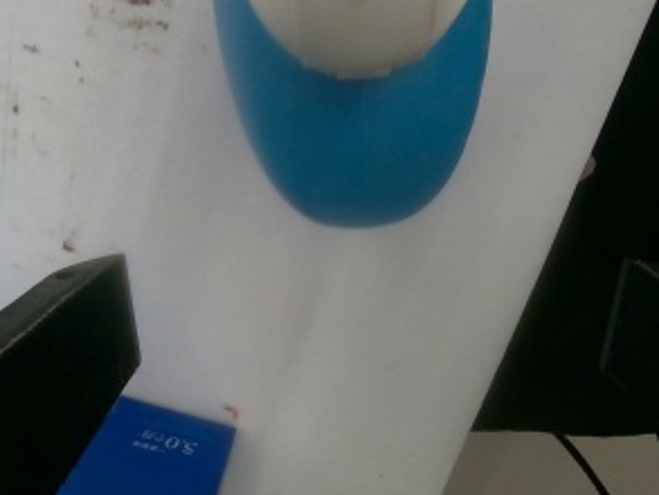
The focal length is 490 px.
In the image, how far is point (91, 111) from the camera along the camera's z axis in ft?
0.82

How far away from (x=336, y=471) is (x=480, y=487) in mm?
962

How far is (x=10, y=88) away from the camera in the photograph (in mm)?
246

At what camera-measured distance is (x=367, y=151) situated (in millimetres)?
94

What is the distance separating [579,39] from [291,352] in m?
0.22

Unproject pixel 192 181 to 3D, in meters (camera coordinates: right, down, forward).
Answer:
(-0.073, -0.035, 0.259)

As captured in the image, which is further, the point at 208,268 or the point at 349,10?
the point at 208,268

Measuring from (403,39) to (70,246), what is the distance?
0.26 m

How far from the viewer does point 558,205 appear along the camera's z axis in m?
0.26

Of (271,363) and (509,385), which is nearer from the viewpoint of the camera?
(271,363)

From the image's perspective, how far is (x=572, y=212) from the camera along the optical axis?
37.6 cm

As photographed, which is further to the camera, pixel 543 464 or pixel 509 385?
pixel 543 464

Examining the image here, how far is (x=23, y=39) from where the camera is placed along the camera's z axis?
240 millimetres

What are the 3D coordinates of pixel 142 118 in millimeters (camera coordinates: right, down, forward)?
(-96, -67, 250)

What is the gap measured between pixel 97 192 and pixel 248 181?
0.270ft

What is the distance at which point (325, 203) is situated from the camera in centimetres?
10.7

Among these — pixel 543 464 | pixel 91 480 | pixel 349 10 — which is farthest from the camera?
pixel 543 464

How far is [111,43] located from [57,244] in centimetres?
11.2

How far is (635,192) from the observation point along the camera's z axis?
359 mm

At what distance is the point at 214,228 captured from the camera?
0.27 metres

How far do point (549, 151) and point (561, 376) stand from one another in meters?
0.23

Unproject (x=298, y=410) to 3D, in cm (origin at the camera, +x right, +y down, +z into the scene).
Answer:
(-1.9, 10.0, 29.6)

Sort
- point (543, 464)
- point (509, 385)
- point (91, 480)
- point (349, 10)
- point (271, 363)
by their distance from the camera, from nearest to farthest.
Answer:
point (349, 10), point (91, 480), point (271, 363), point (509, 385), point (543, 464)
